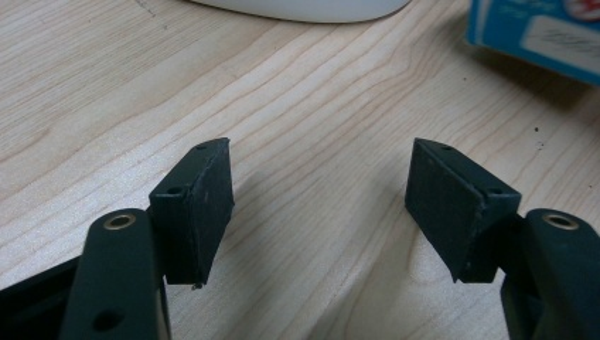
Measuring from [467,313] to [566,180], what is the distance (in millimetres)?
65

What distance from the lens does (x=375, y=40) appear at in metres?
0.142

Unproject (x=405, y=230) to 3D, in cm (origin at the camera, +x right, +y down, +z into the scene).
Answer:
(3.6, 2.0, 10.4)

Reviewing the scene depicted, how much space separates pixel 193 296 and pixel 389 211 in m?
0.070

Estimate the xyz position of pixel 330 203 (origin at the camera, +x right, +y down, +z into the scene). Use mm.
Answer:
(11, 12, 108)

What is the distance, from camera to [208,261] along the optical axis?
0.078m

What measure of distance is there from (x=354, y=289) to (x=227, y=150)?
0.058 meters

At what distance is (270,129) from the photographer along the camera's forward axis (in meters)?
0.121

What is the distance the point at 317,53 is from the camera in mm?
138

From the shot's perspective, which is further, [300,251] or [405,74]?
[405,74]

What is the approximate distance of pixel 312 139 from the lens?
119 millimetres

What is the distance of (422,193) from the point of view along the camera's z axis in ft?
0.290

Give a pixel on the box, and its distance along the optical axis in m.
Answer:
(545, 36), 0.107 m

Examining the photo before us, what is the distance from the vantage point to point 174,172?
0.077m

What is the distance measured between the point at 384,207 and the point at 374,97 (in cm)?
4.8

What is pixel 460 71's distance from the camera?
134mm

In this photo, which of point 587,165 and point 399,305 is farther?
point 587,165

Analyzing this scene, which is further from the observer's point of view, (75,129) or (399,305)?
(75,129)
